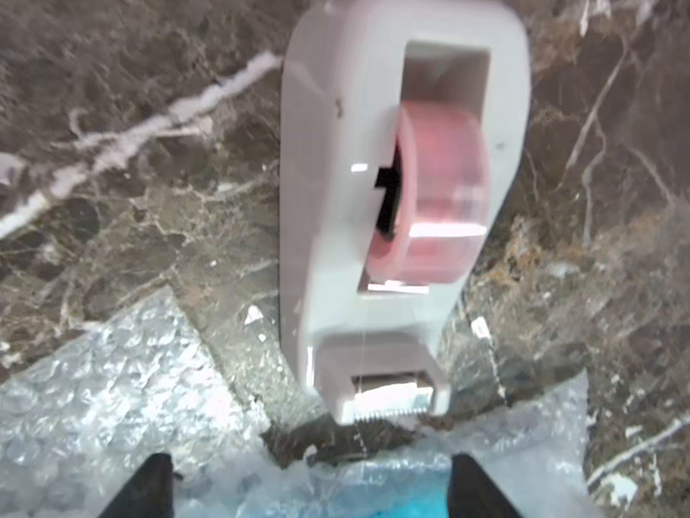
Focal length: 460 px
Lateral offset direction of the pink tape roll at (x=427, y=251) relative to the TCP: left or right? right
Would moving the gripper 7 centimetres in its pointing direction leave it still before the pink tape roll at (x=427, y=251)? nope
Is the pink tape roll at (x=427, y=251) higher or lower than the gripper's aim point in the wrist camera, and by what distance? up 2.8 centimetres
